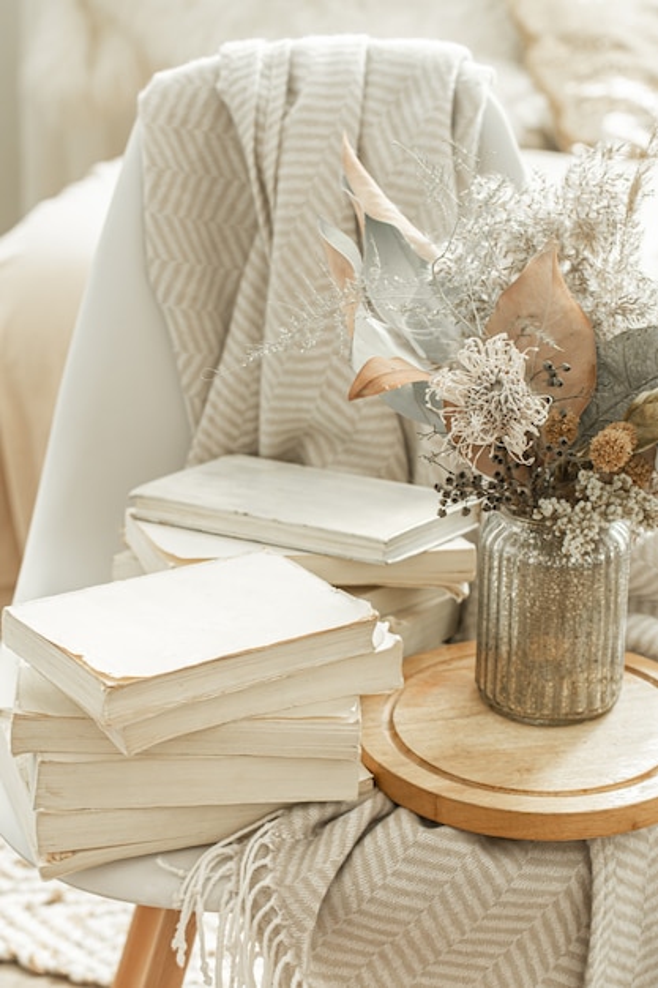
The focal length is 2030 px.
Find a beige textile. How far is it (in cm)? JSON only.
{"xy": [270, 239], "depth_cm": 159.6}
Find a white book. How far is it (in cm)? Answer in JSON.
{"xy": [330, 567], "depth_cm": 141.7}
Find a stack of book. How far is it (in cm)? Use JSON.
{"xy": [313, 535], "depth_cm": 142.4}
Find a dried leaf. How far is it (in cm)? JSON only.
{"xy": [549, 330], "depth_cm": 124.2}
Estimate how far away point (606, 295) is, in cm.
126.9
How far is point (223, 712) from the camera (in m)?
1.256
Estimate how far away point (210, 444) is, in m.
1.617
